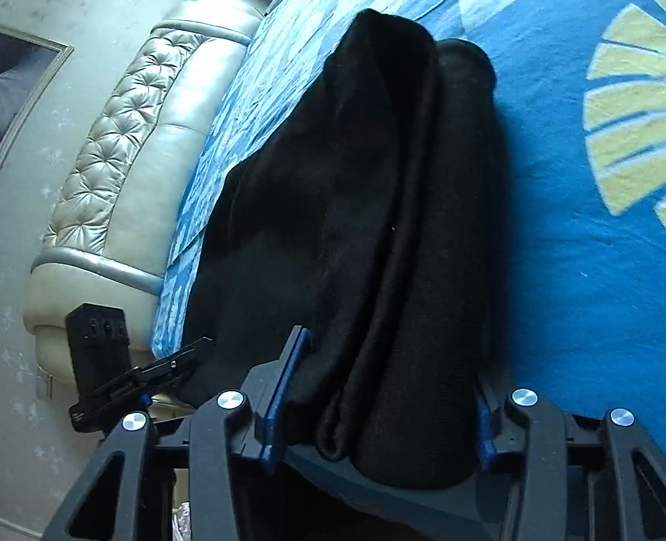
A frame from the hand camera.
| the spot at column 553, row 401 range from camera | 8.0 centimeters |
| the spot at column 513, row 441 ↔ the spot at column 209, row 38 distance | 185.7 centimeters |
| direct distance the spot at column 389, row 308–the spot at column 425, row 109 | 6.5 centimeters |
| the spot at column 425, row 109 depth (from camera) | 10.0 centimeters |
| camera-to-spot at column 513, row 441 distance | 6.4 centimeters |
